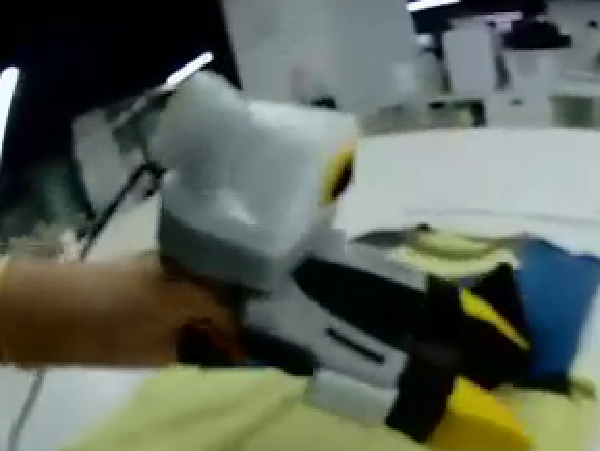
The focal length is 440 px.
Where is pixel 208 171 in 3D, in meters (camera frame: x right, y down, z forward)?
(-0.033, -0.021, 0.156)

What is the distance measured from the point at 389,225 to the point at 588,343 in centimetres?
32.9

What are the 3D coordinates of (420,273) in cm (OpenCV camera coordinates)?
(6.4, 2.5, 22.6)

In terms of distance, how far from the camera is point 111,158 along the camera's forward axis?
18.406 ft

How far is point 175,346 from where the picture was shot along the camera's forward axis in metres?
0.195

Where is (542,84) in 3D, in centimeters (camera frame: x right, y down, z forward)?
(125.8, -89.9, 213.2)

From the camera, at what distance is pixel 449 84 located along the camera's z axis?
2.556 m

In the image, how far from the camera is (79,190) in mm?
5340

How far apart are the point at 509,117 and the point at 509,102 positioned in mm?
87

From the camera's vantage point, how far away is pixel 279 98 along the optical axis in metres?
3.249

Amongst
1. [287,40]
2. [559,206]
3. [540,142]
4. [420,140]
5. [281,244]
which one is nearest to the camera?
[281,244]

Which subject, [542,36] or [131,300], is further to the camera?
[542,36]

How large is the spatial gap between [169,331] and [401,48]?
11.680 ft

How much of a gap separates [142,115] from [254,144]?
248.19 inches

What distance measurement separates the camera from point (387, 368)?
6.06 inches

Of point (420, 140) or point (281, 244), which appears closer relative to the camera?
point (281, 244)

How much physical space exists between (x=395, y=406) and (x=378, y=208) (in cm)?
48.2

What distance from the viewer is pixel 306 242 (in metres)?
0.182

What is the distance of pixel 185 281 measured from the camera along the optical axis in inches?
6.95

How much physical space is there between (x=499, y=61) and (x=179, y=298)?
262.0 cm

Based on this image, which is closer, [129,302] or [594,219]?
[129,302]

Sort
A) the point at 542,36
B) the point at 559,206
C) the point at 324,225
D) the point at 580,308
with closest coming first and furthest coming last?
1. the point at 324,225
2. the point at 580,308
3. the point at 559,206
4. the point at 542,36

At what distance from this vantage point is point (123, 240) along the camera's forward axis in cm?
119.7
